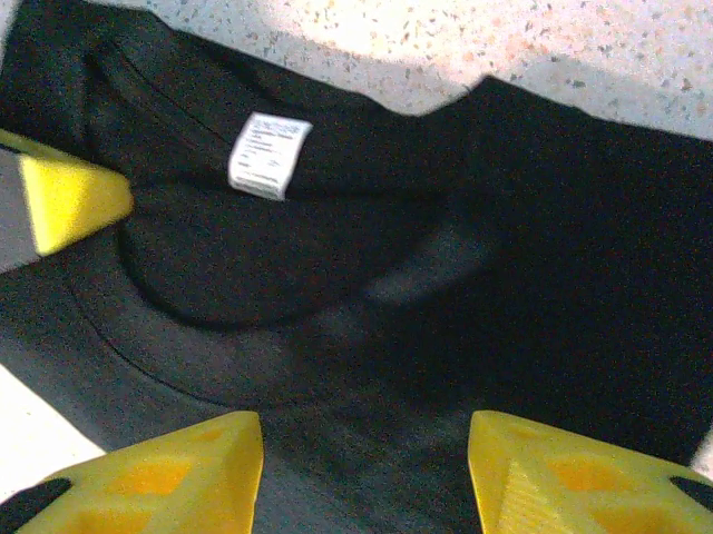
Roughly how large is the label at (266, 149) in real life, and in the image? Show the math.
Actual size ≈ 2.9 cm
Edge pixels: (251, 192), (279, 117)
Size in the image = √((279 - 251)² + (192 - 117)²) = 80 px
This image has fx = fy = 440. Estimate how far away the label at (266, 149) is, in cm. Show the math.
Depth = focal length · actual size / size in the image = 440 · 2.9 / 80 = 15.9 cm
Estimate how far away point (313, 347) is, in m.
0.160
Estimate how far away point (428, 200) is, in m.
0.145
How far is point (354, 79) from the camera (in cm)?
17.3
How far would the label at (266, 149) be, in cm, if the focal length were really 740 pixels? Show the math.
Depth = focal length · actual size / size in the image = 740 · 2.9 / 80 = 26.8 cm
